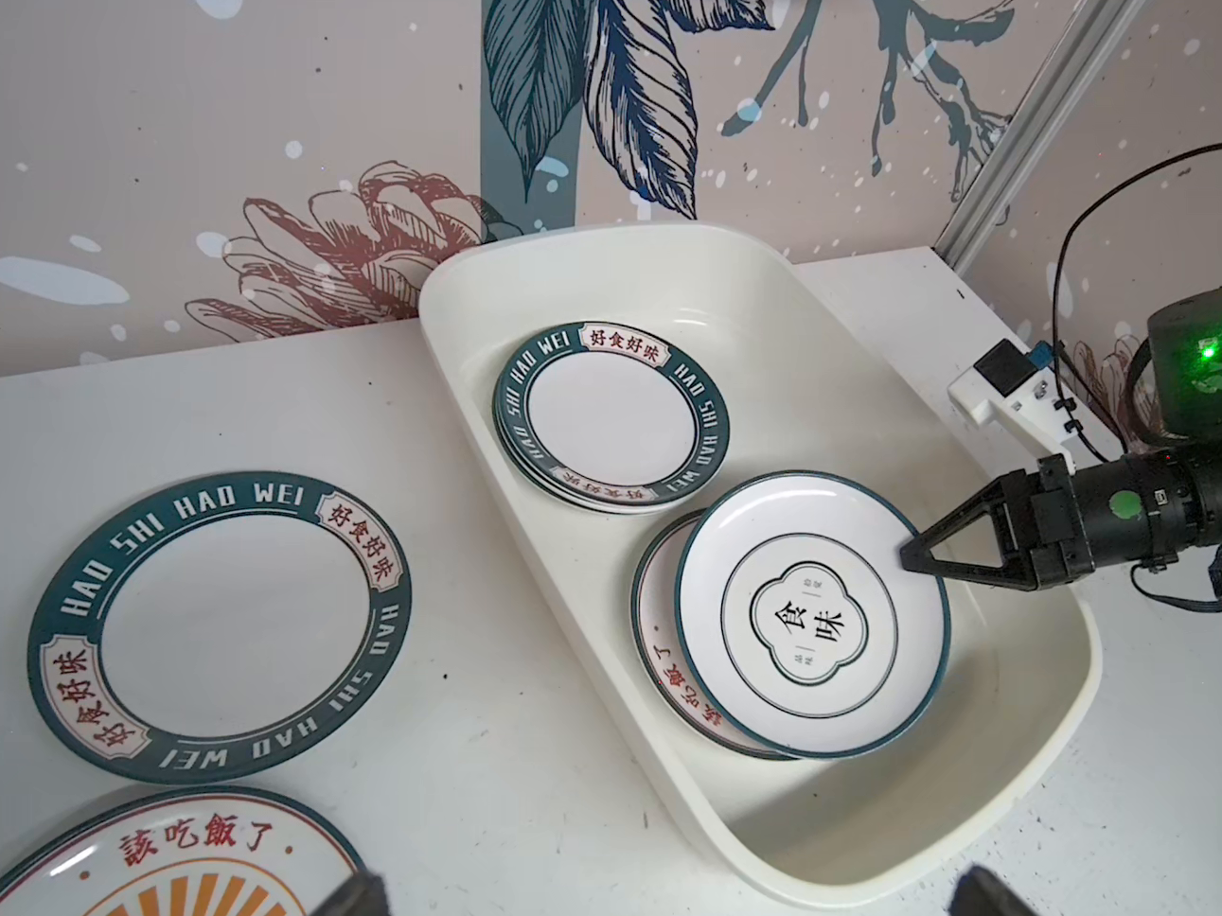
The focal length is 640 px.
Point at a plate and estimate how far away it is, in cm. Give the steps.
Pixel: (812, 630)
Edge pixels: (745, 483), (876, 746)
Span in the image = √((876 - 745)² + (746 - 483)²) = 294 px
Actual span ≈ 18.8 cm
Depth = focal length × actual span / span in the image = 640 × 18.8 / 294 = 40.9 cm
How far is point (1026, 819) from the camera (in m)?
0.429
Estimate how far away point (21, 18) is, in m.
0.321
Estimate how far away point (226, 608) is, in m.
0.368
